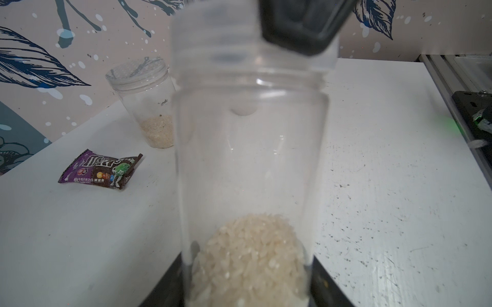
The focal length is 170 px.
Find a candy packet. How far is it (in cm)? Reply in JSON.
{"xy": [94, 170], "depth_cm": 26.5}
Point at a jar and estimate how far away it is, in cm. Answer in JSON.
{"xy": [139, 79], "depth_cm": 23.3}
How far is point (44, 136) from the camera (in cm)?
38.0
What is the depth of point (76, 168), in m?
0.278
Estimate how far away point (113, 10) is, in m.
0.452
